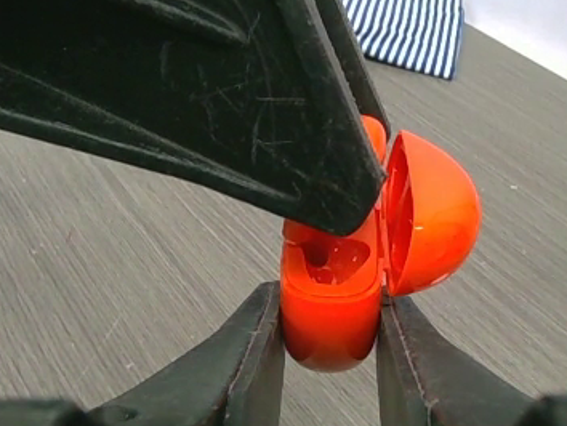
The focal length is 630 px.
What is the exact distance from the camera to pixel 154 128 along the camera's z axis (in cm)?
10.0

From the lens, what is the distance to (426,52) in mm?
634

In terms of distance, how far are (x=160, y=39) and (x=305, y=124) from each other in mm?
24

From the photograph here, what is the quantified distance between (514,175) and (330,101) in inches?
17.07

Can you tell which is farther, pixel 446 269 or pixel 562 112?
pixel 562 112

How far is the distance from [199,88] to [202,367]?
1.65 inches

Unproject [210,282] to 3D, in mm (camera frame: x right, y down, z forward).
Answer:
(-42, 41, 375)

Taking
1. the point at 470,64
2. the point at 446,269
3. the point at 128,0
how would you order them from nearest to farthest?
the point at 128,0, the point at 446,269, the point at 470,64

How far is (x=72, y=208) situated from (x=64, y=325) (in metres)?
0.097

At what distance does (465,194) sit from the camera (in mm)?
121

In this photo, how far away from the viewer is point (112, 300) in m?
0.359

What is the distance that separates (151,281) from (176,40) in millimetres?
294

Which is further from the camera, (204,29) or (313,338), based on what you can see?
(313,338)

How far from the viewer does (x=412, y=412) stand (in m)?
0.075

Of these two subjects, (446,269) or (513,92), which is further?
(513,92)

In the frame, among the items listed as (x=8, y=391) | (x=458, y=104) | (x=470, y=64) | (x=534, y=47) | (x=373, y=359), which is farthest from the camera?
(x=534, y=47)

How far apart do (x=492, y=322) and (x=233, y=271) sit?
6.27 inches

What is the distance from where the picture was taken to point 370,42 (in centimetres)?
62.5

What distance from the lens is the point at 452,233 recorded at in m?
0.115

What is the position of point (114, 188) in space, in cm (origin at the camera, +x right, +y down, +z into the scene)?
(-11.3, -1.7, 43.6)

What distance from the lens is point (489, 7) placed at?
2.402 ft

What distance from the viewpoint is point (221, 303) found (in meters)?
0.364

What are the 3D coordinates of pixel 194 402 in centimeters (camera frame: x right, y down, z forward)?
(-1.1, 2.4, 8.0)
